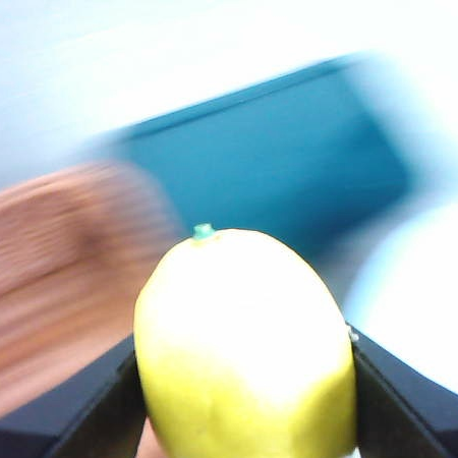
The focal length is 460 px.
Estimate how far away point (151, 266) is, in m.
0.266
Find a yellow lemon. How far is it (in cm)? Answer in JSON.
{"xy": [246, 366], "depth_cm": 8.7}
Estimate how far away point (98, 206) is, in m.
0.277
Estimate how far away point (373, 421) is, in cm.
10.2
